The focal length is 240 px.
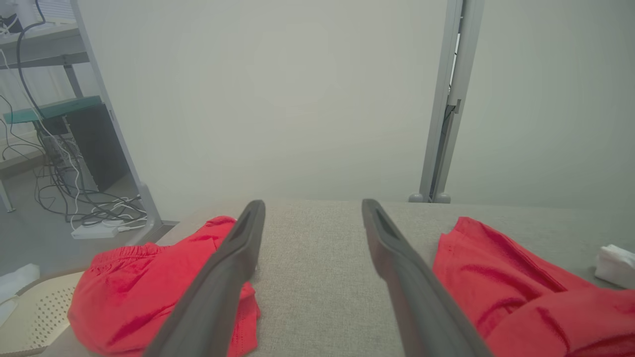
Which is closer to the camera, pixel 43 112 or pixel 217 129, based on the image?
pixel 217 129

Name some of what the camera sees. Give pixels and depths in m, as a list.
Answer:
- garment [521, 292]: 0.213 m
- grey post [442, 99]: 0.585 m

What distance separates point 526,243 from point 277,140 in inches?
22.75

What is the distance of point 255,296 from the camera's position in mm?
257

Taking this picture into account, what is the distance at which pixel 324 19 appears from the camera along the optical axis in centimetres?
54.5

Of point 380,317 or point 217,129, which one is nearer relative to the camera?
point 380,317

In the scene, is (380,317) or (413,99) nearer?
(380,317)

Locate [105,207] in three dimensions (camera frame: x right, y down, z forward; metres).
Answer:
(-1.072, 0.170, 1.213)

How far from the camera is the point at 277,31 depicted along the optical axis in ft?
1.879

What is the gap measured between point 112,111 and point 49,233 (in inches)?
32.82

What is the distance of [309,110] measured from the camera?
645mm

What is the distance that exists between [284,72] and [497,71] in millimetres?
495

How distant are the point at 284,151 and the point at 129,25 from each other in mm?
525

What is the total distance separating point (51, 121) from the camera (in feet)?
3.719

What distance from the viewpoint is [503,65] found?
0.531 metres

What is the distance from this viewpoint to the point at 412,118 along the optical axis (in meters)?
0.611

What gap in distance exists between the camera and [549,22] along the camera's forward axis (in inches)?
18.75

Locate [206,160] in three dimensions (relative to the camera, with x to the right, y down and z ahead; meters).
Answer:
(-0.349, -0.041, 0.775)
